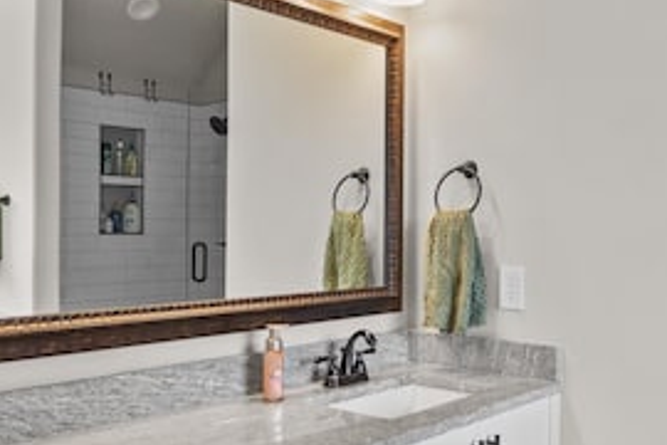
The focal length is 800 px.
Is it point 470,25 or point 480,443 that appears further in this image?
point 470,25

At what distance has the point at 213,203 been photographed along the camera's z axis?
82.8 inches

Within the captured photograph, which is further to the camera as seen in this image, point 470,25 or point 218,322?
point 470,25

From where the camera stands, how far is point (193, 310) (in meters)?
2.01

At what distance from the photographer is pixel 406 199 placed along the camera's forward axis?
258 cm

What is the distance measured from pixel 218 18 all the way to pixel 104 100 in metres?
0.38

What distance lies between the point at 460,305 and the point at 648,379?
564 mm

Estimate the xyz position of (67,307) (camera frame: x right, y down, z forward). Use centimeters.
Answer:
(-56, 18, 179)

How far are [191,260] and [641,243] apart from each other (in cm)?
116

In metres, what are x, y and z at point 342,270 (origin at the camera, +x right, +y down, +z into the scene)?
(0.03, 0.14, 2.41)

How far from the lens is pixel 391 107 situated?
2.54 m

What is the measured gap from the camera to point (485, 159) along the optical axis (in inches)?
95.0

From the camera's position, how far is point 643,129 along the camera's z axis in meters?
2.05

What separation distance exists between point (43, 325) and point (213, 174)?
582 mm

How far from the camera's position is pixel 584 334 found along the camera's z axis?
85.9 inches

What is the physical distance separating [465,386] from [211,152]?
3.06 feet

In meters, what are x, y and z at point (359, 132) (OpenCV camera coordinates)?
(0.09, -0.28, 2.48)

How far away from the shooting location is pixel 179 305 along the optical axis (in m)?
1.99

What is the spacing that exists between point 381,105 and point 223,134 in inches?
24.3

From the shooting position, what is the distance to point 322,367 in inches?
90.1
